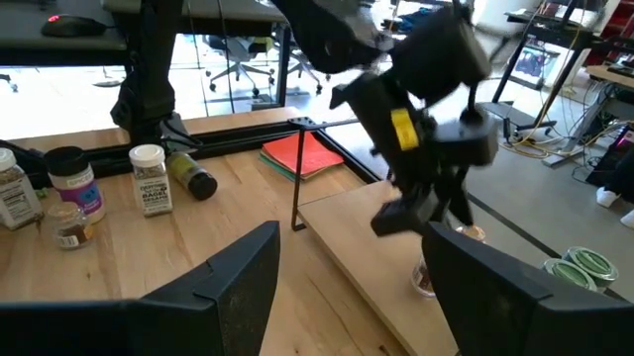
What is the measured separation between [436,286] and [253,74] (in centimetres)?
335.7

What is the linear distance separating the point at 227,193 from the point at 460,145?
0.412 meters

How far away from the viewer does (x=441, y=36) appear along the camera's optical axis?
0.854 feet

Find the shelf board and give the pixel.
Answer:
(367, 237)

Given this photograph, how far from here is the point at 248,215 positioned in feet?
1.759

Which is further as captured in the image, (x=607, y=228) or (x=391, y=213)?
(x=607, y=228)

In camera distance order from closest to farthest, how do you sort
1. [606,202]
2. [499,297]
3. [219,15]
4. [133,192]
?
[499,297]
[133,192]
[219,15]
[606,202]

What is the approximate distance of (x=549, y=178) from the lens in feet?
8.294

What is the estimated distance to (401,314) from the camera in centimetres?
37.0

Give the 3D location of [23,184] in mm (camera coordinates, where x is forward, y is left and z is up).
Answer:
(431, 407, -8)

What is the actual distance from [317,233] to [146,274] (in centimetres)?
23.3

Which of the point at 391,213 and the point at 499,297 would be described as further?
the point at 391,213

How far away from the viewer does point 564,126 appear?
10.328 feet

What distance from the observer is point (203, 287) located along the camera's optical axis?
0.205 ft

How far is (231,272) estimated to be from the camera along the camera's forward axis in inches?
2.71

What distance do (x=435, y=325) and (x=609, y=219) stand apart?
257.2cm

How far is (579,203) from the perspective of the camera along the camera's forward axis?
228.3cm

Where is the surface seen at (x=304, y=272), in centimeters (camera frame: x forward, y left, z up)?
(45.4, 2.6, -13.3)
